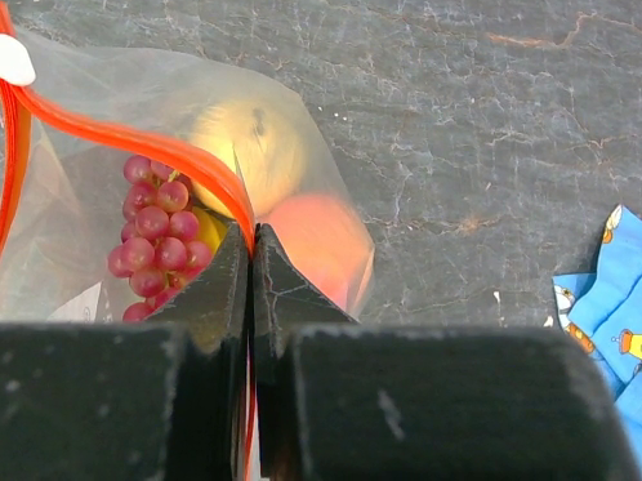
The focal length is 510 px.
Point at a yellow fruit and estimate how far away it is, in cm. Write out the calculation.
Pixel: (248, 133)
Edges: (217, 105), (293, 191)
Span in the image = √((293 - 217)² + (191 - 105)²) = 115 px
True span ≈ 8.4 cm
Depth = focal length · true span / span in the image = 510 · 8.4 / 115 = 37.3 cm
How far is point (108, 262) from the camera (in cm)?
31.1
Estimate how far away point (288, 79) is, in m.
0.388
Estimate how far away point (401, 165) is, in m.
0.391
